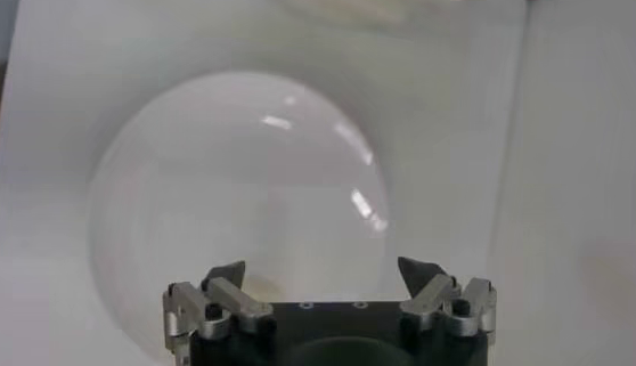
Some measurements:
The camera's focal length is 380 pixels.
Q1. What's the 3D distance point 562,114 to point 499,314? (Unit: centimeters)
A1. 27.9 cm.

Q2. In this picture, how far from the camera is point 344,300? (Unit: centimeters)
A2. 44.2 cm.

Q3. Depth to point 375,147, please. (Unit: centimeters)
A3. 46.3 cm.

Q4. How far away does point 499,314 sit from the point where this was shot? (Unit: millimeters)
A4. 525 mm.

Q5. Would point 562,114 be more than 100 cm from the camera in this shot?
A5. No.

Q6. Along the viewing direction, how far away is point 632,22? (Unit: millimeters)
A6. 429 mm.

